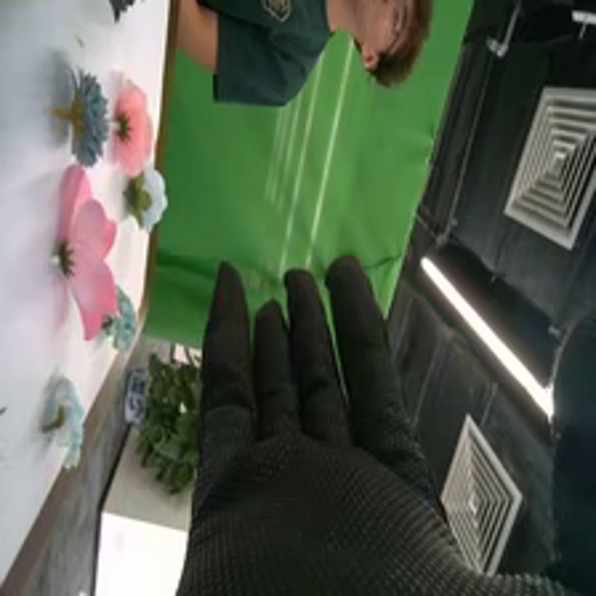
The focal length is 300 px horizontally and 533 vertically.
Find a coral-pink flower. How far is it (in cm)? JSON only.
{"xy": [86, 238], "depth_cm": 21.6}
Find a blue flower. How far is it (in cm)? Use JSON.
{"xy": [65, 413], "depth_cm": 23.7}
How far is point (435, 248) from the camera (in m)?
2.97
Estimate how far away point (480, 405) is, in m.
2.19
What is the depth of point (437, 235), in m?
2.96
